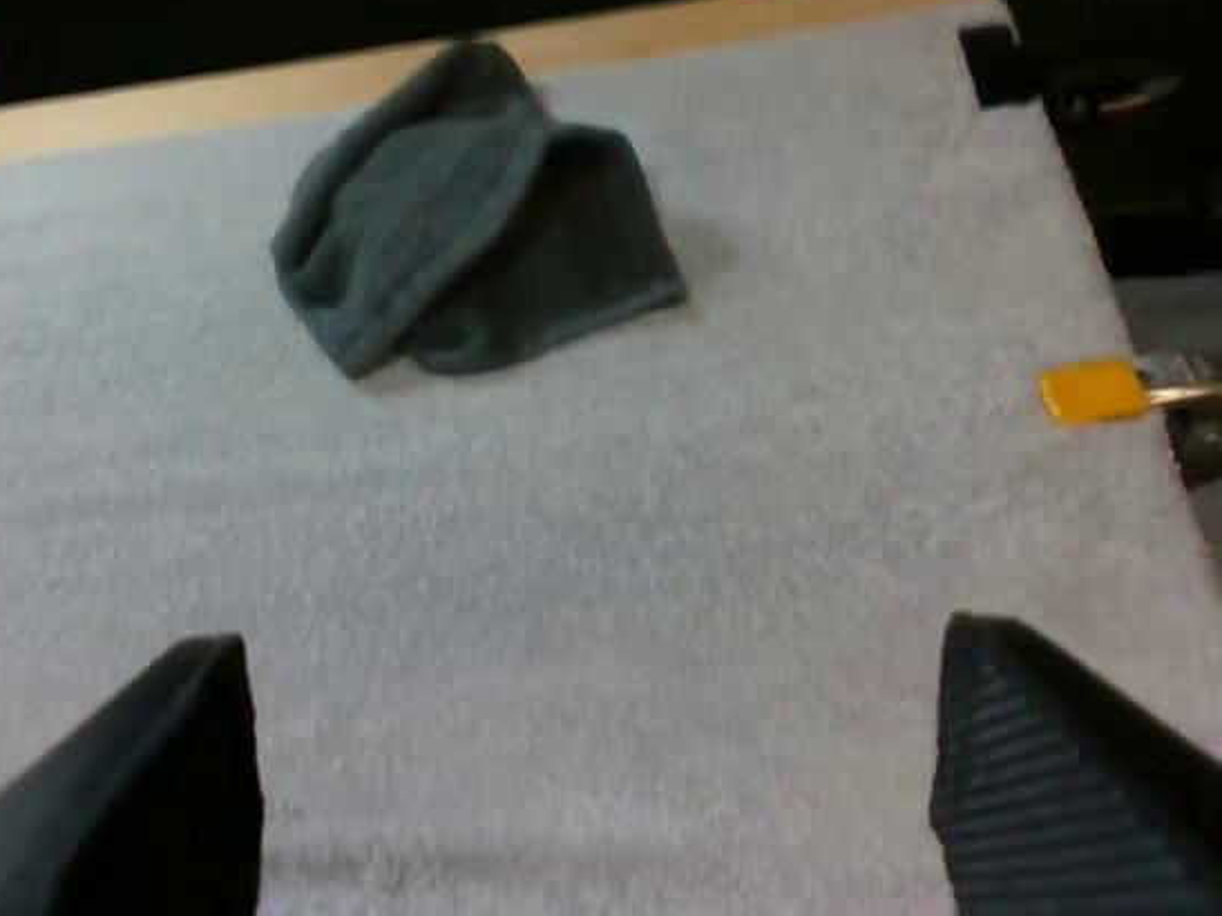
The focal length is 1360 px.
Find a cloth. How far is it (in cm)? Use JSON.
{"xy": [470, 233], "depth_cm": 59.8}
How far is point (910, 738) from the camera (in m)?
0.449
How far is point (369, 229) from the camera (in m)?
0.617
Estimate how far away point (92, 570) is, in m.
0.566
